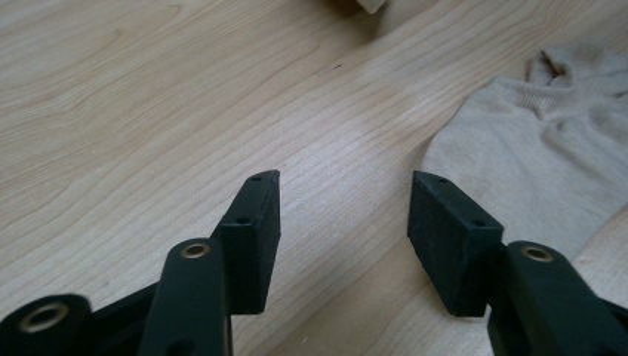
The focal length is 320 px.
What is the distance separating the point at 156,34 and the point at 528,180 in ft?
0.757

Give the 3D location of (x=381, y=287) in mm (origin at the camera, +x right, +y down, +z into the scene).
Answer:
(28, 45, 131)

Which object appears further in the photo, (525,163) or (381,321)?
(525,163)

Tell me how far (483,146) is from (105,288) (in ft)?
0.609

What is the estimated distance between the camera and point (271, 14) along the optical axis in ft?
0.701

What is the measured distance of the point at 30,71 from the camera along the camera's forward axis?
191 millimetres

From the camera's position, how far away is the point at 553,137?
0.537 feet

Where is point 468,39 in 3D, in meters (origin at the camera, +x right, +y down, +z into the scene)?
(0.098, -0.086, 0.199)

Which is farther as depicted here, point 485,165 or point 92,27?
point 92,27

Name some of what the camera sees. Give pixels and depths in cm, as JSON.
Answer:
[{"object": "flat sock", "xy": [550, 156], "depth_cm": 15.8}]

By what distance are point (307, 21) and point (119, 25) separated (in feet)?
0.410

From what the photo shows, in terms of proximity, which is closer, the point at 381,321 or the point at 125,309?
the point at 125,309

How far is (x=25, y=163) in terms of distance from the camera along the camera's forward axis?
0.530 ft

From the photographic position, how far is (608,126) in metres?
0.166

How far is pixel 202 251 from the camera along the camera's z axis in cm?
6.9

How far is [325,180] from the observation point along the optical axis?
155 mm

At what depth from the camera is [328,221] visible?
14.5 centimetres

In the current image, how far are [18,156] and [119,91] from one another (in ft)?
0.194
